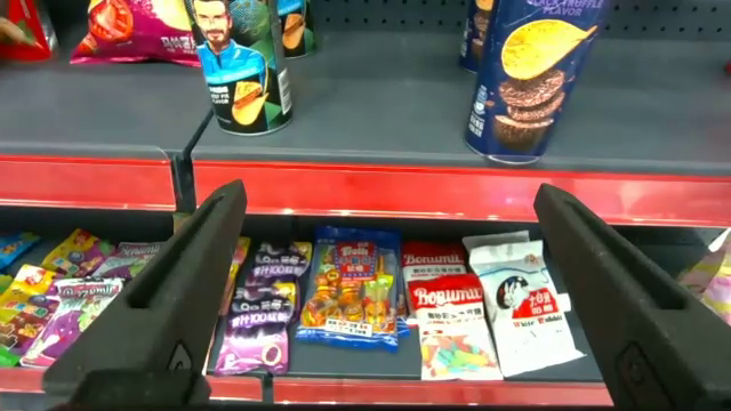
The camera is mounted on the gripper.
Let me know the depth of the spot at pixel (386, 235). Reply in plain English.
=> From the viewpoint of this photo, the spot at pixel (386, 235) is 72.2 cm away.
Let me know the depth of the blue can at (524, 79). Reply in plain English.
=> From the viewpoint of this photo, the blue can at (524, 79) is 24.0 cm away.
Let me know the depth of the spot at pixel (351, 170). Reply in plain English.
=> From the viewpoint of this photo, the spot at pixel (351, 170) is 27.8 cm away.
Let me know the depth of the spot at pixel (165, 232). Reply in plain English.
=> From the viewpoint of this photo, the spot at pixel (165, 232) is 77.4 cm away.
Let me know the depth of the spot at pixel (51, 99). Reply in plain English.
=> From the viewpoint of this photo, the spot at pixel (51, 99) is 34.5 cm away.
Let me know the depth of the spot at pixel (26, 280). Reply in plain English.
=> From the viewpoint of this photo, the spot at pixel (26, 280) is 70.3 cm away.
